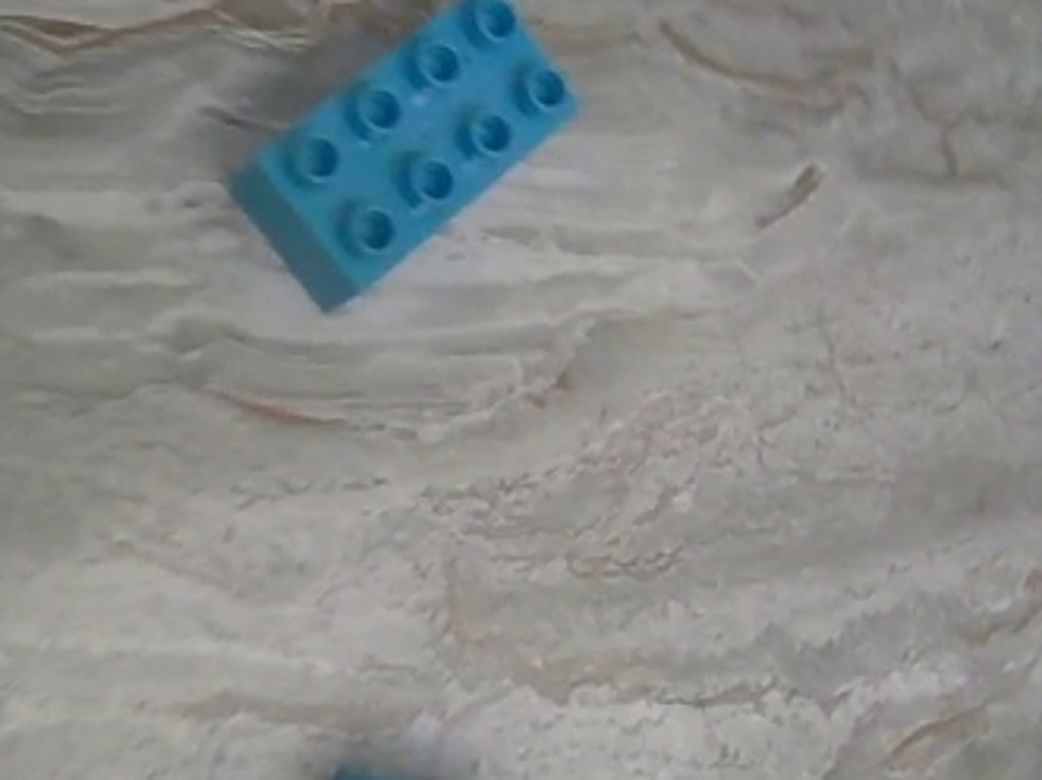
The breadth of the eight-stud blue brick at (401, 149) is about thirty millimetres.
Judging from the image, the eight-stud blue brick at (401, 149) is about sixty-six millimetres long.
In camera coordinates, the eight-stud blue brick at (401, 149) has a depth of two hundred thirty millimetres.
